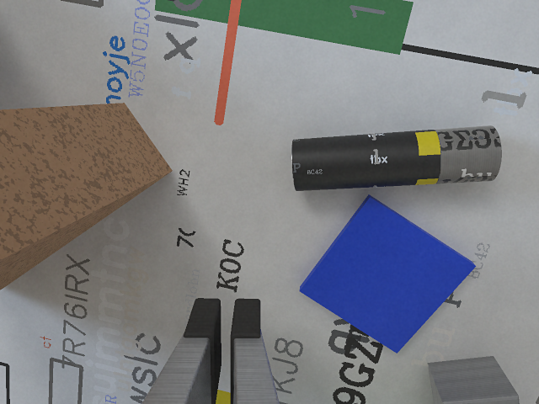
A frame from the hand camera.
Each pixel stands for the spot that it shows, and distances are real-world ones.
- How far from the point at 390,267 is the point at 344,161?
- 49 millimetres
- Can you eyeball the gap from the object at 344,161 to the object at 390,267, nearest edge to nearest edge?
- 6 millimetres
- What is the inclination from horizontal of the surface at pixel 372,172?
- 16 deg
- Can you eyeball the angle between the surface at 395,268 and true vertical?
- 90 deg
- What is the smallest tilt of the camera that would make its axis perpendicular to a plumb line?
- 73 deg
